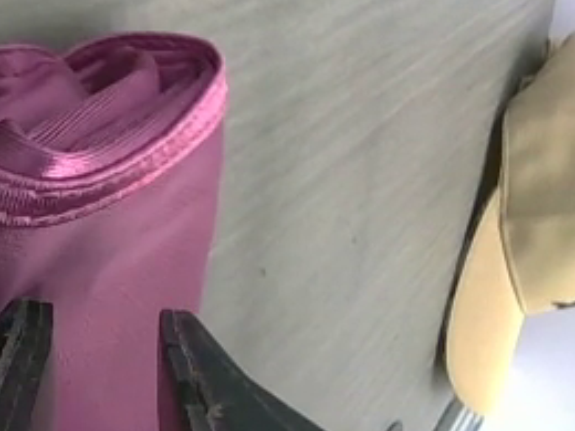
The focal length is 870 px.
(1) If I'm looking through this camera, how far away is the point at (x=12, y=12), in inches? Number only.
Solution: 5.8
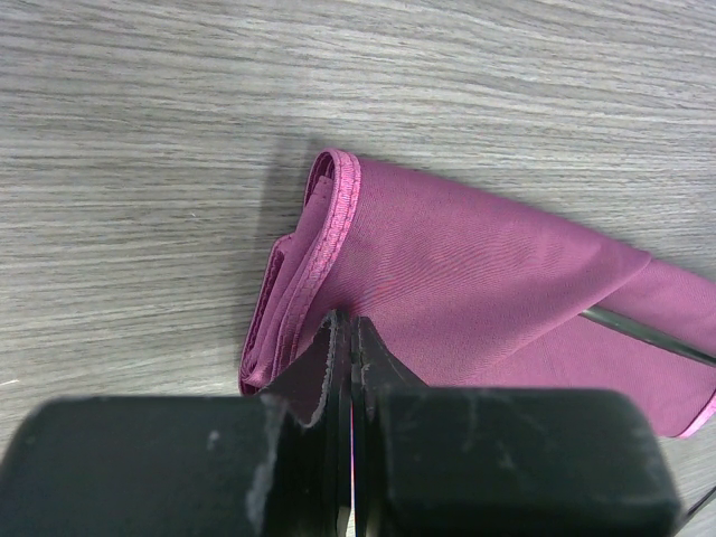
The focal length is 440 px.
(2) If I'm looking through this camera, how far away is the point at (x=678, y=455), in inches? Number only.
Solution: 12.3
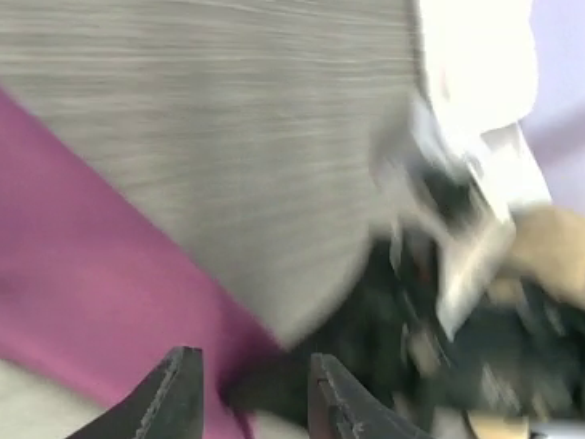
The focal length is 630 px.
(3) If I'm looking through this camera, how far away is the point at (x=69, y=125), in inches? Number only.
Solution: 10.3
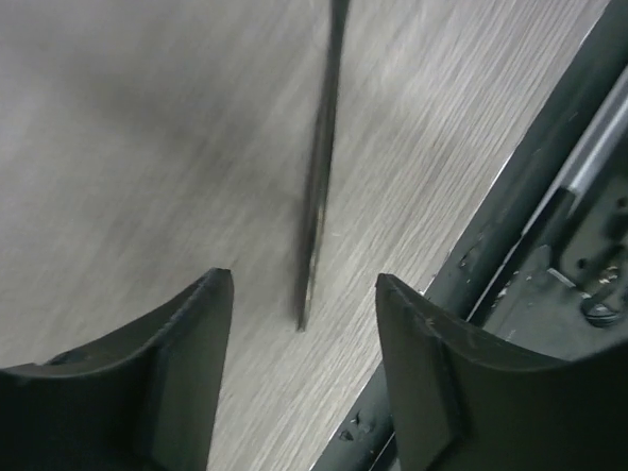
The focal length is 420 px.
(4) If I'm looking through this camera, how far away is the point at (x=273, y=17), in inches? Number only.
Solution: 7.1
